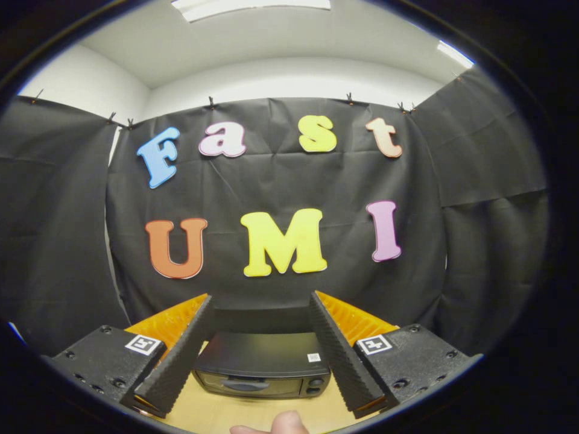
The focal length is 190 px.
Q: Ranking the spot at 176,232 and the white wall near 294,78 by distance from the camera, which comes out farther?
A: It would be the white wall near 294,78.
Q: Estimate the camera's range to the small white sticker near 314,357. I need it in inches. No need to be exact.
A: Estimated at 15 inches.
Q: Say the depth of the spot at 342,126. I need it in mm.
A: About 926 millimeters from the camera.
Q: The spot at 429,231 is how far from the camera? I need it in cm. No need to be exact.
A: About 85 centimeters from the camera.
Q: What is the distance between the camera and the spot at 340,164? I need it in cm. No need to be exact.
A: 89 centimeters or so.
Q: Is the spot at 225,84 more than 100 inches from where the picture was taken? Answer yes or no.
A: No.
